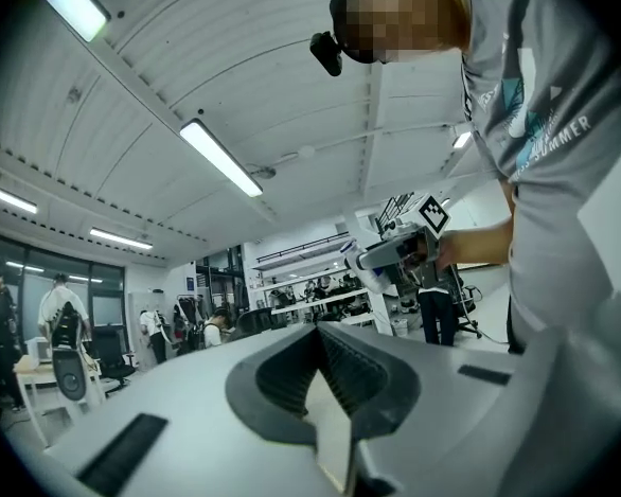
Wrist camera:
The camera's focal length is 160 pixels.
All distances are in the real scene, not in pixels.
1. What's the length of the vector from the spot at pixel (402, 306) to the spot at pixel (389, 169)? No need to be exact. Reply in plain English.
They're about 9 ft apart.
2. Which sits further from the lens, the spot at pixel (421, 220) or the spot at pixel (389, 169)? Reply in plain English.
The spot at pixel (389, 169) is further away.
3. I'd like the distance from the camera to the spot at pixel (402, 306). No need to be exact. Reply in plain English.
The spot at pixel (402, 306) sits about 9 ft away.
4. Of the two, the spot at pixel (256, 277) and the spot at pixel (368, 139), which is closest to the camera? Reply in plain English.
Should be the spot at pixel (368, 139).
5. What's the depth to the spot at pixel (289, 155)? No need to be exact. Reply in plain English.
Roughly 6 ft from the viewpoint.
